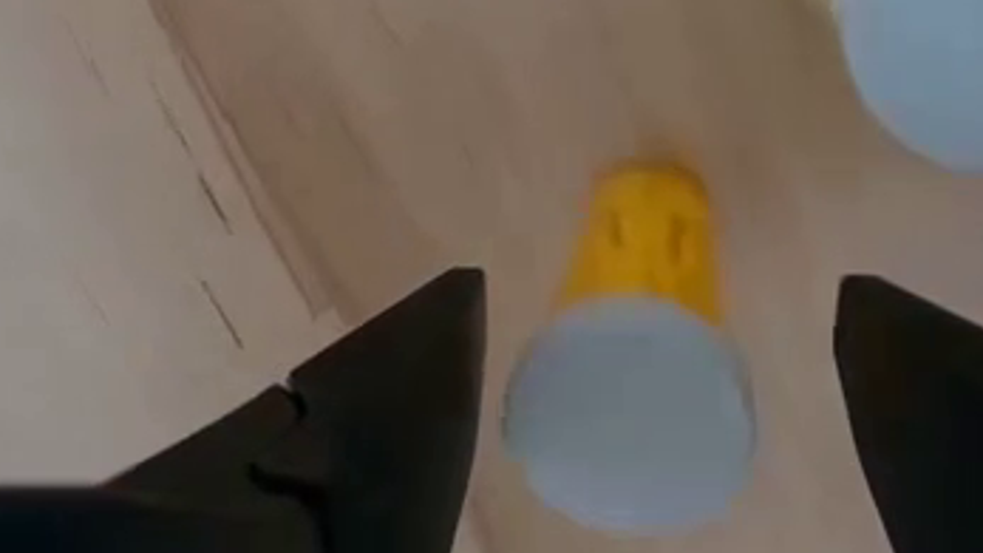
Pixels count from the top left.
The white cap is approximately 1.0 inches in width.
Looking through the camera, the white cap is about 3.6 inches away.
